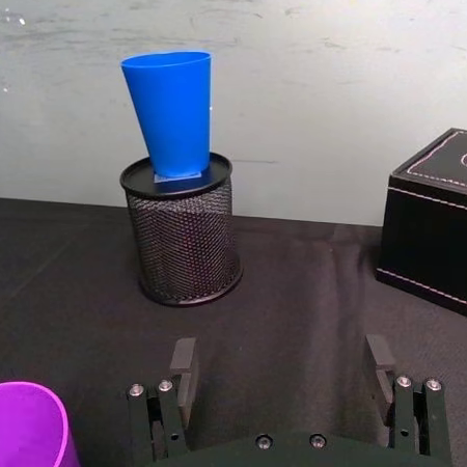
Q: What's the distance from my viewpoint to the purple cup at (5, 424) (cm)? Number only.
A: 17.1
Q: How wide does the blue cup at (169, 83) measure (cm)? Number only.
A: 4.9
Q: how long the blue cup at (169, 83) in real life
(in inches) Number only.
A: 3.7
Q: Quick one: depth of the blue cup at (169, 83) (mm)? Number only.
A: 260
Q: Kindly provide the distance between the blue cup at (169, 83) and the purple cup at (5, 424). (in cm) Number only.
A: 20.2
